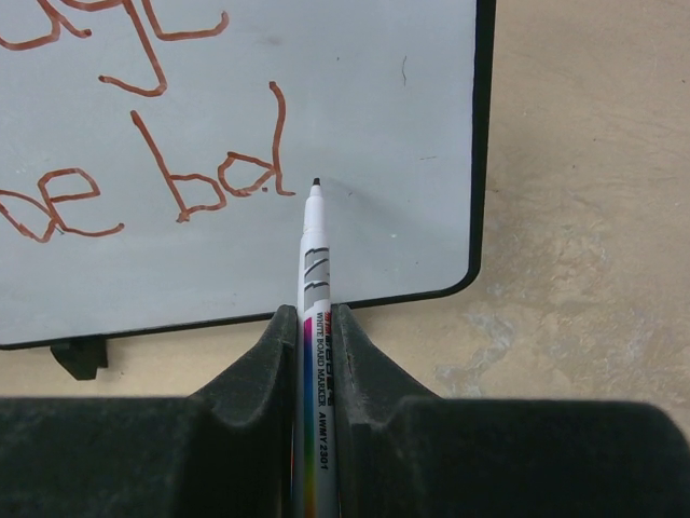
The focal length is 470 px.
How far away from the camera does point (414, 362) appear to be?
0.927ft

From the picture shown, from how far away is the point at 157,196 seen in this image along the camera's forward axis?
0.663ft

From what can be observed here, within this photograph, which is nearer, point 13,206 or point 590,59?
point 13,206

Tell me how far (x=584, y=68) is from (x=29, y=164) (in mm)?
310

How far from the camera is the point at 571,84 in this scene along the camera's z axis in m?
0.30

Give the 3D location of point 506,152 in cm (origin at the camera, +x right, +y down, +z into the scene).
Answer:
(9.9, -6.5, 29.5)

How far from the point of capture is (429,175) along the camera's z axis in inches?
8.16

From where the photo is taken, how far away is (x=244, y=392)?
0.257 ft

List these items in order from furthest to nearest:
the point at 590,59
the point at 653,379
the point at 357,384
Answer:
the point at 590,59, the point at 653,379, the point at 357,384

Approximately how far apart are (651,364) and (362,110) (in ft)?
0.74

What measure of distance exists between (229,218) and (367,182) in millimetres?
65

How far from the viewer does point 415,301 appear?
0.29 meters

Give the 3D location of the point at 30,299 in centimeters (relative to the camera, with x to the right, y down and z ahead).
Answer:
(-17.0, 2.2, 24.3)

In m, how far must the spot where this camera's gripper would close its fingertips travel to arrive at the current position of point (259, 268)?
0.10

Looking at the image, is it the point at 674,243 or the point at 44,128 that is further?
the point at 674,243

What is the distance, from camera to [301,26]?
0.512 feet

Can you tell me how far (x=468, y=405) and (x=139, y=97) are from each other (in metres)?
0.17

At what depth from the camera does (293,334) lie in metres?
0.12

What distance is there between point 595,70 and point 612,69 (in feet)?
0.03

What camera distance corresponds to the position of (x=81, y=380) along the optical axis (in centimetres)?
27.7

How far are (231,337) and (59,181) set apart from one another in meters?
0.14

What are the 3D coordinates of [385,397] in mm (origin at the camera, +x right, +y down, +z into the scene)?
(7, 23, 78)

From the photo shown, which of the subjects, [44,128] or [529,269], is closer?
[44,128]

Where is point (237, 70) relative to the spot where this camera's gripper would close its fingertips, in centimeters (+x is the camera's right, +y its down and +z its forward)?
(-2.8, -8.4, 1.6)

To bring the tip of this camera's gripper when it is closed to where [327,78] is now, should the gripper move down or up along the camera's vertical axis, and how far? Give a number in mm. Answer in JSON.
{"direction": "up", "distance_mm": 83}

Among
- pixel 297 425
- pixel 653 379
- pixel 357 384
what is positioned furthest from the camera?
pixel 653 379

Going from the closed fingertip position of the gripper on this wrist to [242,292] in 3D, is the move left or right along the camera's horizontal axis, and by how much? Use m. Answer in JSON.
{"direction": "left", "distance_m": 0.047}
